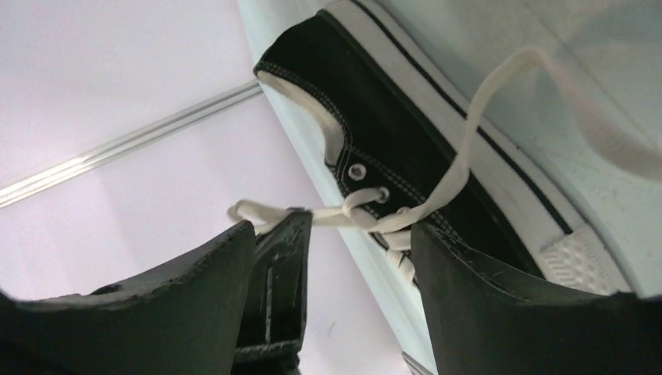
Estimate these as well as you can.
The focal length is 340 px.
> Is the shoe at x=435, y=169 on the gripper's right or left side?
Right
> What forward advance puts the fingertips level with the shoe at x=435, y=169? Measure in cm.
2.0cm
